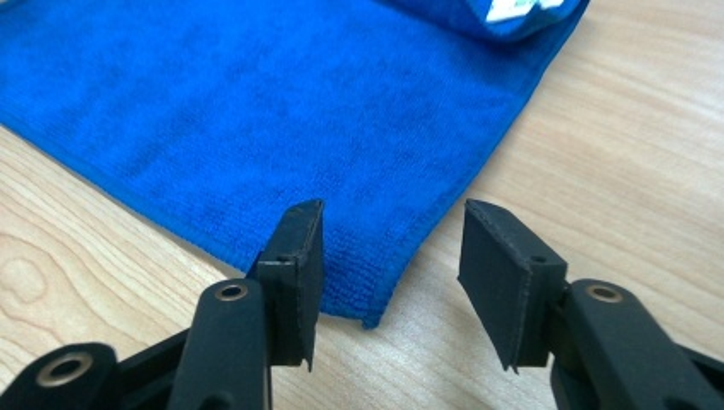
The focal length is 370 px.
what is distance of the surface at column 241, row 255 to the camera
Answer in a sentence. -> I'd estimate 13.4 centimeters.
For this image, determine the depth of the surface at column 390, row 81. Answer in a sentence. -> I'd estimate 17.4 centimeters.
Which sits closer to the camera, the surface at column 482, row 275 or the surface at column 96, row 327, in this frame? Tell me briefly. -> Closer: the surface at column 482, row 275
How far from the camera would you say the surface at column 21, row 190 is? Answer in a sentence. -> It's roughly 16.0 centimeters from the lens.
